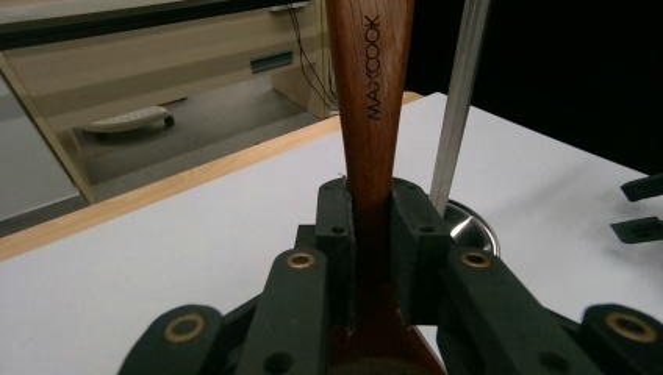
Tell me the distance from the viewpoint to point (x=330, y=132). About 59.3 cm
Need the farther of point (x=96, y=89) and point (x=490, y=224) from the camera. Point (x=96, y=89)
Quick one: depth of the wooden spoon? About 8.7 cm
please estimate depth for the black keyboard Not in view
